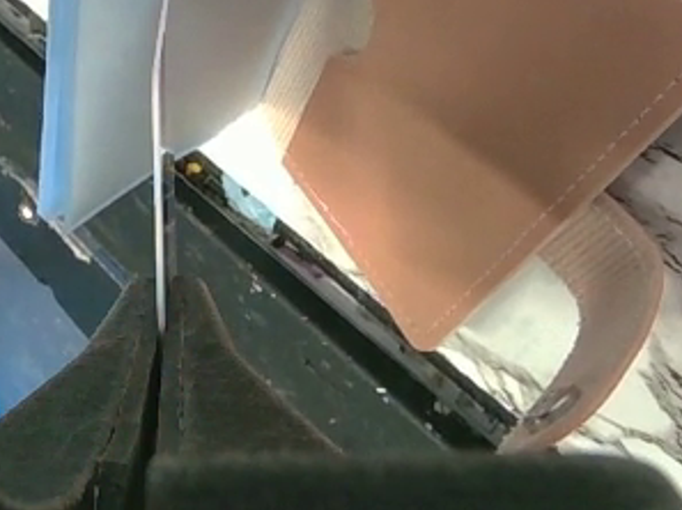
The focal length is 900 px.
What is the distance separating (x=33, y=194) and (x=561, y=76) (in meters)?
0.278

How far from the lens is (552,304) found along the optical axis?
0.191 metres

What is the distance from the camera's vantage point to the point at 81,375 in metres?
0.097

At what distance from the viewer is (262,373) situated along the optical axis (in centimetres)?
29.9

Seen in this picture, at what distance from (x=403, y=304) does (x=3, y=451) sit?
0.141 metres

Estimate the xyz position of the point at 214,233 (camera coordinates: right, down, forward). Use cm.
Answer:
(-4.1, -0.7, 28.6)

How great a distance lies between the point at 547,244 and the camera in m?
0.176

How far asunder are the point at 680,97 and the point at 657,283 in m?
0.034

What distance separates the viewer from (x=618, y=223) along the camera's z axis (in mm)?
164

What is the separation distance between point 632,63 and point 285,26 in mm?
78

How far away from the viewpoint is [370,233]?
0.688 ft

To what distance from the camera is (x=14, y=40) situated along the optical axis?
345 mm

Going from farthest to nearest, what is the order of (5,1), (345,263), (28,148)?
(28,148) > (5,1) > (345,263)

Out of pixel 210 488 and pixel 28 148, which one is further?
pixel 28 148

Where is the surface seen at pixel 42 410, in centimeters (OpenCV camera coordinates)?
(-3.0, 1.5, 8.8)

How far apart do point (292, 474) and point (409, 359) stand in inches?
8.72

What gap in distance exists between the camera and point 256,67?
0.198m

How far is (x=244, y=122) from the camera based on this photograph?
238 millimetres

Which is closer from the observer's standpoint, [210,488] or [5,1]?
[210,488]

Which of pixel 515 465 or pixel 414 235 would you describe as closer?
pixel 515 465

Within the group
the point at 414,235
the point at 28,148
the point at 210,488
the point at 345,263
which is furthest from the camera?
the point at 28,148

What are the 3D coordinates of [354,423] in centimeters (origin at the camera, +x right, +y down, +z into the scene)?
(0.3, 4.9, 27.2)
